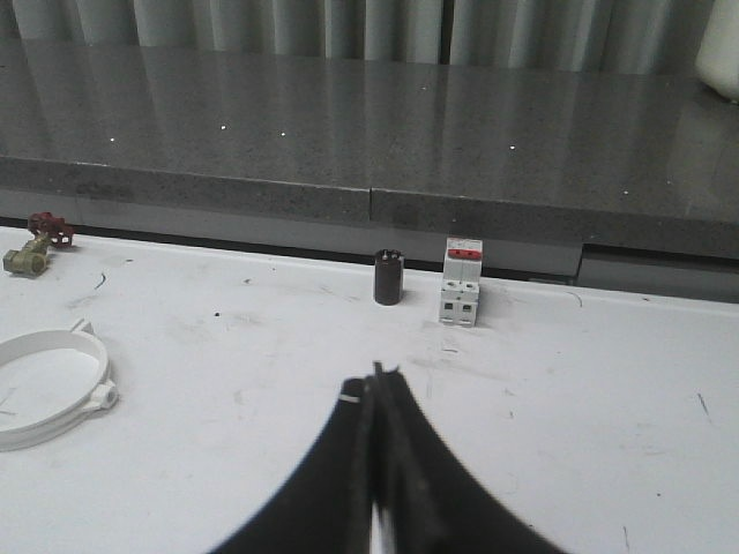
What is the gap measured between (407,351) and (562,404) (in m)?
0.140

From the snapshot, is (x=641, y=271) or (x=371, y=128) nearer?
(x=641, y=271)

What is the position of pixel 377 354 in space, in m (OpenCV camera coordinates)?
(0.010, 0.083, 0.520)

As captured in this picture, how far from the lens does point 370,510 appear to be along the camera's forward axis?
0.241ft

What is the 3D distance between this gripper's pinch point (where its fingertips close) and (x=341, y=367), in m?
0.394

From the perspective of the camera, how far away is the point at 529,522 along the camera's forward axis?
0.378m

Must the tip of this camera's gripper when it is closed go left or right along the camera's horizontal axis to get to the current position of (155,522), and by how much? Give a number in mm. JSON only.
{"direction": "left", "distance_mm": 141}

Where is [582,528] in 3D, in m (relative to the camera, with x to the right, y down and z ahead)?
(0.142, 0.173, 0.375)

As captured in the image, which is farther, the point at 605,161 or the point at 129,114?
the point at 129,114

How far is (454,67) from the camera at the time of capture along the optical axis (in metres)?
1.098

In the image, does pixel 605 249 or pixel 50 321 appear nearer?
pixel 50 321

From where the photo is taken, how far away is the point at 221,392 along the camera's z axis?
0.476m

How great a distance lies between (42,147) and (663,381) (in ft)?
2.355

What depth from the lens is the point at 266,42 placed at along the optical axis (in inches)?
48.34

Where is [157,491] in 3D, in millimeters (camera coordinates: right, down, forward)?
(-143, 156, 394)

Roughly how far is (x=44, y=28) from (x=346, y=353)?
3.906ft

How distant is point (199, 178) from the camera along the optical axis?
63.0 cm

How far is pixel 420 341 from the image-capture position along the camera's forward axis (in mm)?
538

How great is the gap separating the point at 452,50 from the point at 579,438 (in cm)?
89.8

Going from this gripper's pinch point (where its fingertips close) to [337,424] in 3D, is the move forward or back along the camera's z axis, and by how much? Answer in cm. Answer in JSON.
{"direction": "back", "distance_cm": 2.5}

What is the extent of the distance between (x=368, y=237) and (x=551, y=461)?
0.310m

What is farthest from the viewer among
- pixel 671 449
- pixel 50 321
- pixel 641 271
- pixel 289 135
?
pixel 289 135

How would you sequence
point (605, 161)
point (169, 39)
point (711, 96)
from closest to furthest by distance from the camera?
point (605, 161), point (711, 96), point (169, 39)

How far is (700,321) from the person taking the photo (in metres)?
0.568

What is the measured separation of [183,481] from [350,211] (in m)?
0.320

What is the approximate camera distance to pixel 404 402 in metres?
0.100

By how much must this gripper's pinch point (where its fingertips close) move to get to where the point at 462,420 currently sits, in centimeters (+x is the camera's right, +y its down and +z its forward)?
(7.4, 9.3, 33.7)
